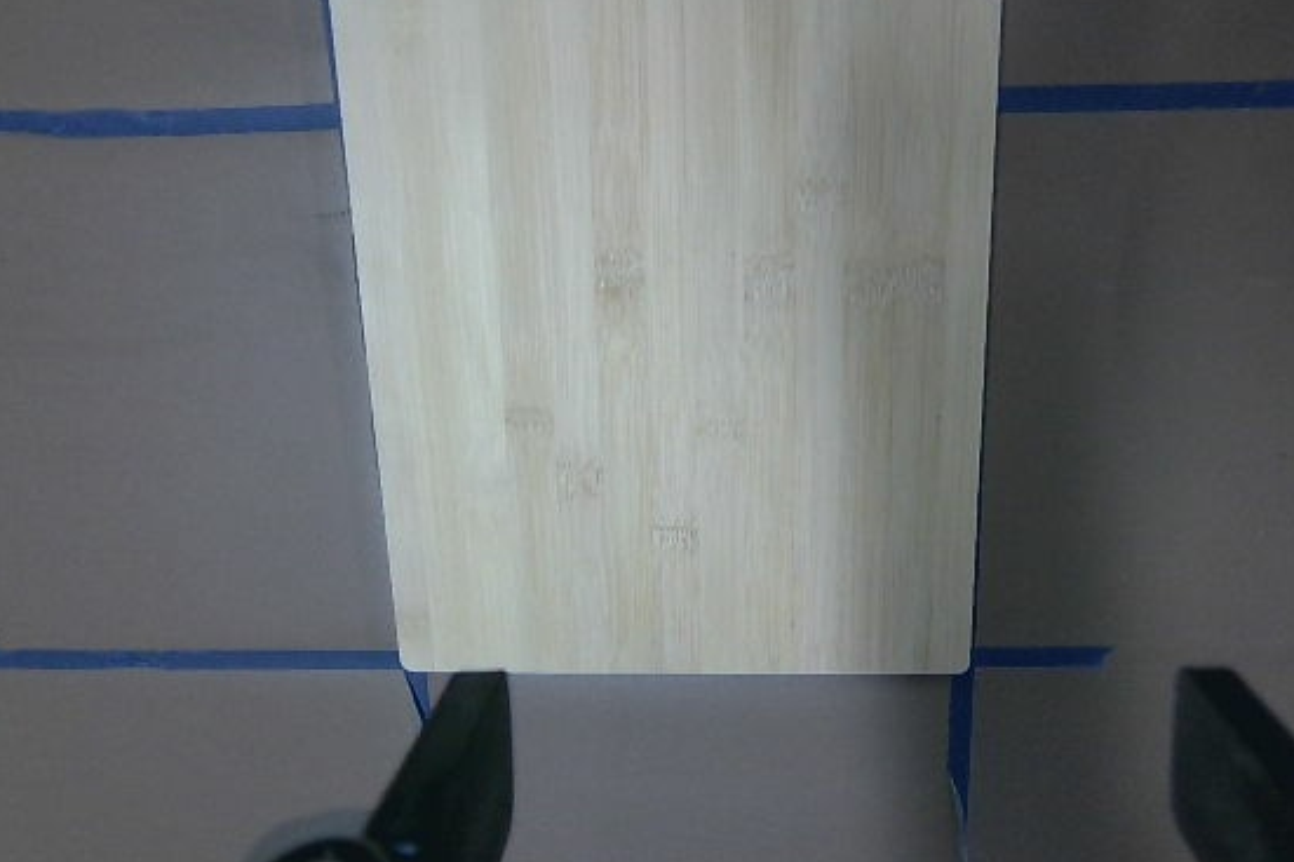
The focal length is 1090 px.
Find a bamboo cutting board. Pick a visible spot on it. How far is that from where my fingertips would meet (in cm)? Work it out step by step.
Where the fingertips would meet: pixel (832, 699), depth ≈ 16.0 cm
Bamboo cutting board: pixel (665, 88), depth ≈ 39.2 cm
Ahead = object depth − fingertip depth = 39.2 − 16.0 = 23.2 cm
Right of the fingertips ≈ -4.3 cm
Down from the fingertips ≈ -13.6 cm
Straight-line distance = √(ahead² + right² + down²) = √(23.2² + (-4.3)² + (-13.6)²) = 27.2 cm
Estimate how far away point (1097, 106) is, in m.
0.401
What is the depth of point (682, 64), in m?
0.390
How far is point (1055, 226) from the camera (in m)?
0.414
